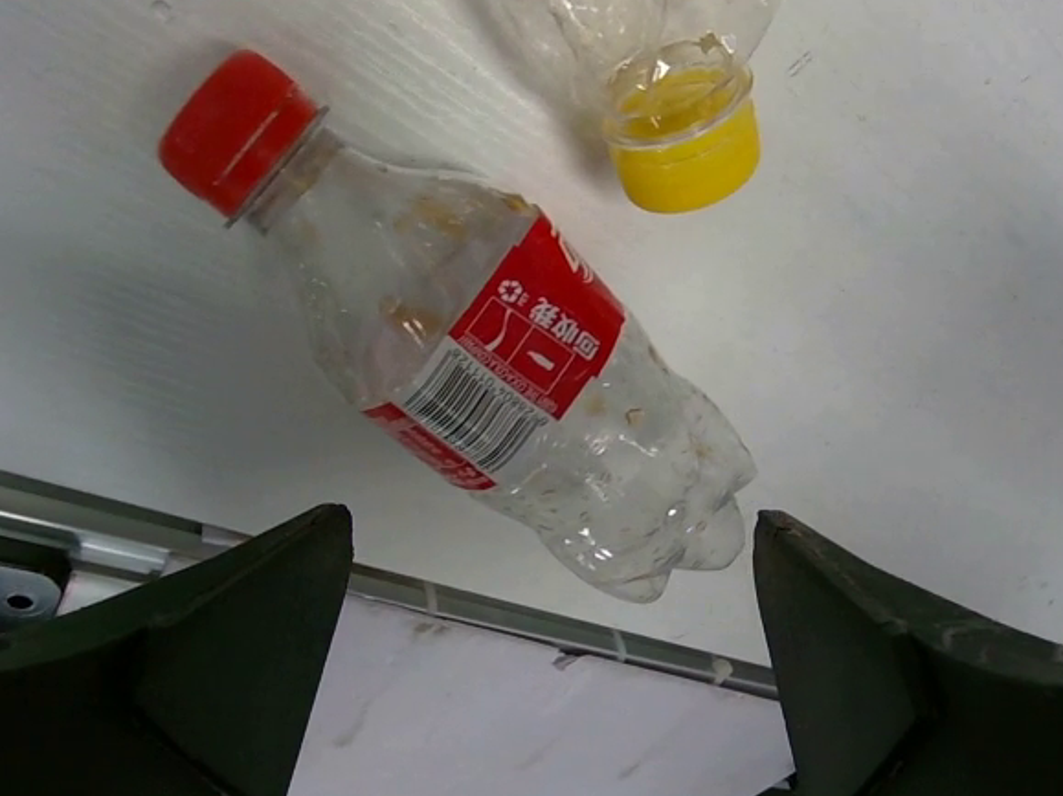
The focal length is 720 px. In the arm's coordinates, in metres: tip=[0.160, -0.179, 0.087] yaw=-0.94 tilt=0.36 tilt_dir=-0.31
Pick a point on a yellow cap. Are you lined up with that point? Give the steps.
Yellow cap: pixel (683, 143)
Spot straight below the gripper: (532, 475)
Offset right in the picture ≈ 0.040 m
Offset up in the picture ≈ 0.061 m
Picture right, in the arm's axes = (cos(yaw), sin(yaw)) = (cos(-0.94), sin(-0.94)) = (0.590, -0.808)
Picture up, in the arm's axes = (-sin(yaw), cos(yaw)) = (0.808, 0.590)
Move = offset right × picture right + offset up × picture up = 0.040 × (0.590, -0.808) + 0.061 × (0.808, 0.590) = (0.073, 0.004) m
Goal = tip + move = (0.160, -0.179) + (0.073, 0.004) = (0.233, -0.175) m
Length of the move = √(0.073² + 0.004²) = 0.073 m
Lined up (within 0.02 m)? 0.073 ≥ 0.02, so no
